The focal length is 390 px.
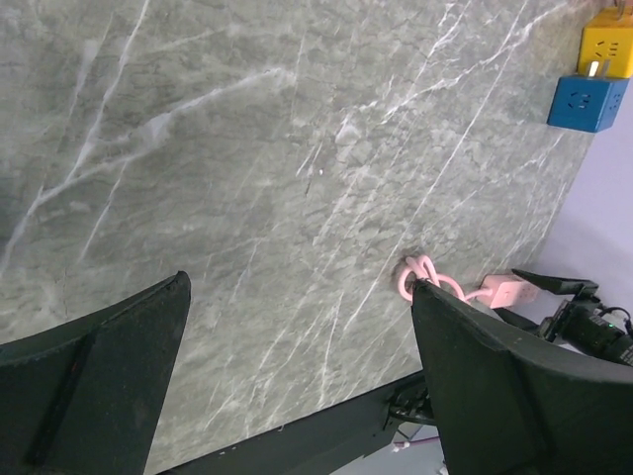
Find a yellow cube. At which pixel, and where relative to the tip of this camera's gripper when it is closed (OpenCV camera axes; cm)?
(608, 48), offset (35.4, -24.4, 30.5)

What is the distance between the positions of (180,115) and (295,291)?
166 mm

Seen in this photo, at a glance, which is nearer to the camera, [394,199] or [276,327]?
[276,327]

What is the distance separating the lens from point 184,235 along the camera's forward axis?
0.773 feet

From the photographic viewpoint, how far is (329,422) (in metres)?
0.438

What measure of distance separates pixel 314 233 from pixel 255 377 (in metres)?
0.135

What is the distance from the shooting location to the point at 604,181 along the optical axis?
650mm

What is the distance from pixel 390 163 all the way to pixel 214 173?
6.39 inches

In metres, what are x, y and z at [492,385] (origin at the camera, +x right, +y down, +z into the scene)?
(0.038, 0.031, 0.082)

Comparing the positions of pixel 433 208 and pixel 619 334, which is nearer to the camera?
pixel 433 208

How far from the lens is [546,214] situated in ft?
2.109

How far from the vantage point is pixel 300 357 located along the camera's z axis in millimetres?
360

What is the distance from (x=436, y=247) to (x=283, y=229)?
228 mm

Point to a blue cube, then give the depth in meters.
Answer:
[585, 103], 0.459 meters

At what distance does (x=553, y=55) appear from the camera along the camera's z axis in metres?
0.444

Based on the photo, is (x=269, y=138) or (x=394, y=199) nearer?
(x=269, y=138)

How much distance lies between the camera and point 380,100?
0.296 metres

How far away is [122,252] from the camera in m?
0.215

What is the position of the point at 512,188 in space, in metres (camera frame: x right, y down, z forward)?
(0.264, -0.069, 0.514)
